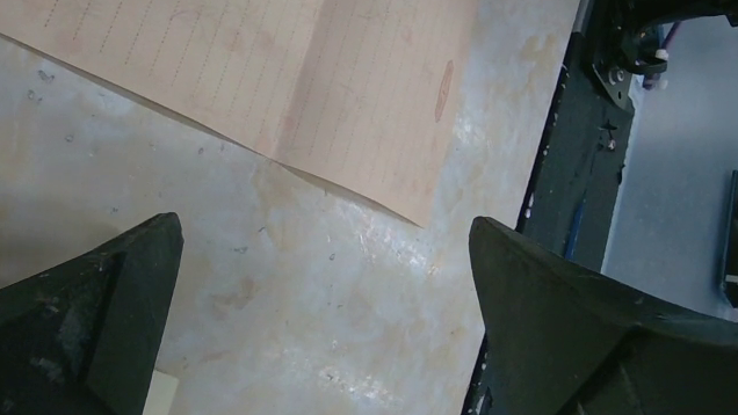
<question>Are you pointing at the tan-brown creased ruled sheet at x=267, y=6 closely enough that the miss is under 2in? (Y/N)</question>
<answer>Y</answer>
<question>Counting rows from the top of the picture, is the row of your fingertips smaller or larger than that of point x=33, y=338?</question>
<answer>smaller</answer>
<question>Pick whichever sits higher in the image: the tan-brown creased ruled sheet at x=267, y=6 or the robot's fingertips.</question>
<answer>the tan-brown creased ruled sheet at x=267, y=6</answer>
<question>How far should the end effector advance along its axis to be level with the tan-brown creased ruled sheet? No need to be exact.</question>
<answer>4in</answer>
